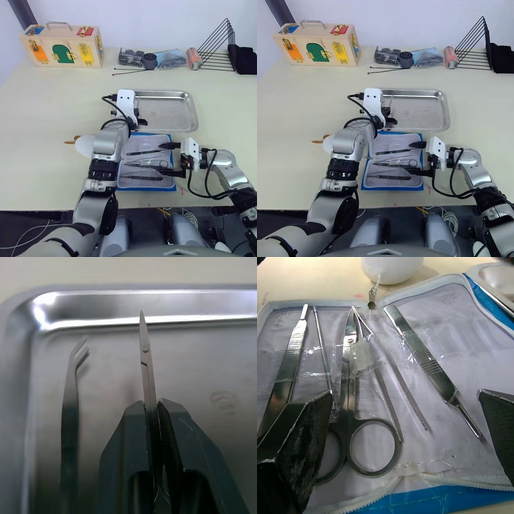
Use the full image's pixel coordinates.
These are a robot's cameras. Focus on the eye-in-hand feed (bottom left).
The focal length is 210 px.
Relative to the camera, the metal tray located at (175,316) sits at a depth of 20.1 cm.
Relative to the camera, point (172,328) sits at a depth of 19.6 cm.
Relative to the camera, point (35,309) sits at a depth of 16.6 cm.
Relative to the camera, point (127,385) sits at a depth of 15.8 cm.
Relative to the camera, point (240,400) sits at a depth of 16.0 cm.
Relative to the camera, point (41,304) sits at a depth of 16.6 cm.
